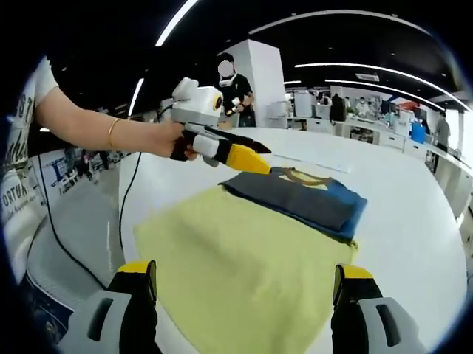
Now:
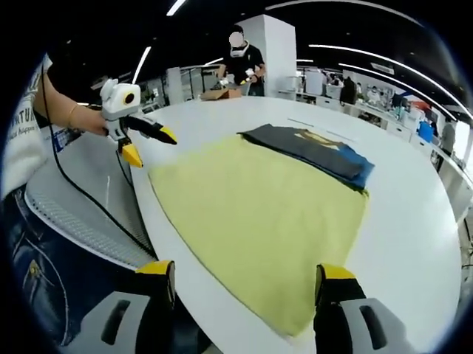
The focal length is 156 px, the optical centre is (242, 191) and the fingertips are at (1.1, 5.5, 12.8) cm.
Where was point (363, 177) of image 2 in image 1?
[353, 223]
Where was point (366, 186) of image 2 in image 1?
[355, 235]
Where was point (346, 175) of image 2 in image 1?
[332, 226]
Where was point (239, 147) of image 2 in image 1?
[219, 201]
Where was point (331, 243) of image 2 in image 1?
[306, 314]
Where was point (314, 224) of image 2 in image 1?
[292, 293]
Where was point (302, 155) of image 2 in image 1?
[284, 207]
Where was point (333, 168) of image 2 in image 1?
[318, 218]
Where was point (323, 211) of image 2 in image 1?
[302, 276]
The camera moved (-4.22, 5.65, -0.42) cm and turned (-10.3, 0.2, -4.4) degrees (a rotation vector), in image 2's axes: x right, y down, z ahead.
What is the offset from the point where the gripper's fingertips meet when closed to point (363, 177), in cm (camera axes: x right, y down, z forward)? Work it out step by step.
Same point in image 1: (353, 223)
Lens distortion: too large to triangulate
Depth ≈ 23.3 cm
Right of the camera ≈ 23.1 cm
Down from the camera ≈ -2.7 cm
Offset = (right, down, depth) − fingertips = (23.1, -2.7, 23.3) − (1.1, 5.5, 12.8) = (22.0, -8.2, 10.5) cm
Would the fingertips close on that exact spot? no
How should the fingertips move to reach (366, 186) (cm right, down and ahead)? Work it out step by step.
Same point in image 1: (355, 235)
Lens distortion: too large to triangulate
Depth ≈ 21.9 cm
Right of the camera ≈ 22.7 cm
Down from the camera ≈ -0.8 cm
Offset = (right, down, depth) − fingertips = (22.7, -0.8, 21.9) − (1.1, 5.5, 12.8) = (21.6, -6.3, 9.1) cm
Would the fingertips close on that exact spot? no
